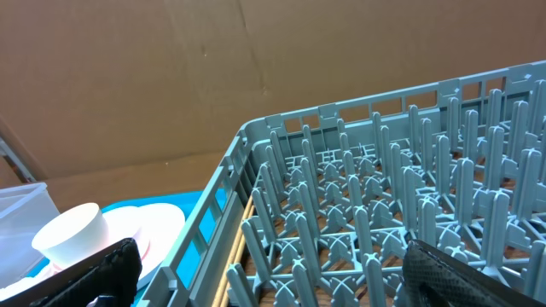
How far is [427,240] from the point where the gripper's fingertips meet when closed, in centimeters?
21.4

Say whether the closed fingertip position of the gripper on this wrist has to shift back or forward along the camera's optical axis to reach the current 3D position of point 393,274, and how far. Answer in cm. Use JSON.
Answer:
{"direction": "forward", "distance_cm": 15.4}

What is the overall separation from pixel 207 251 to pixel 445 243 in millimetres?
241

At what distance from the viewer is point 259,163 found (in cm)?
50.2

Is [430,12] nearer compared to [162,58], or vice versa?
[430,12]

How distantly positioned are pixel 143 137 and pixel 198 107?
0.19m

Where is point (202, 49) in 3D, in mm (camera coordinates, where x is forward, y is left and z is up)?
(573, 141, 215)

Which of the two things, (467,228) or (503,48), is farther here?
(503,48)

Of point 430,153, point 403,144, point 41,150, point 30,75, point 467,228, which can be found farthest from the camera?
point 41,150

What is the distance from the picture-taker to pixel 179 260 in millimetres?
235

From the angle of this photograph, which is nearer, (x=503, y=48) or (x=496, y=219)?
(x=496, y=219)

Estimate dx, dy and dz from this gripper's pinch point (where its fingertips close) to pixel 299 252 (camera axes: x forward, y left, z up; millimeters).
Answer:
(221, -33, -80)

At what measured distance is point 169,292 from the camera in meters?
0.23

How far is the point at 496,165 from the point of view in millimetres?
308

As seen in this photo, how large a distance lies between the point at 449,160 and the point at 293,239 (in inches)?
8.13

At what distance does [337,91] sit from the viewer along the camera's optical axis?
0.57 meters

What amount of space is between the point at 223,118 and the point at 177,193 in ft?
0.66

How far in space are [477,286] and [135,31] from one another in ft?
2.23

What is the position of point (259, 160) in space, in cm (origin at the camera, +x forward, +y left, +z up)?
(50.2, 1.9, -1.5)

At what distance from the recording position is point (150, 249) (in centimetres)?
36.6

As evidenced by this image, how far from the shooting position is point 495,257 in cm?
23.3

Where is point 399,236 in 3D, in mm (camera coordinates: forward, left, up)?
(293, -138, -90)

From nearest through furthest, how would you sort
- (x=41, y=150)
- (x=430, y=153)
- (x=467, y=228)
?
(x=467, y=228)
(x=430, y=153)
(x=41, y=150)

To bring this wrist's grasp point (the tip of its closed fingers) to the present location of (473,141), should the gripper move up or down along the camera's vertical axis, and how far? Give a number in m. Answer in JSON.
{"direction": "up", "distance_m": 0.049}

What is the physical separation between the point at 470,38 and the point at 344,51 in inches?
8.64

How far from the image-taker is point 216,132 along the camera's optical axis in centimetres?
66.6

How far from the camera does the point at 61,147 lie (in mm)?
802
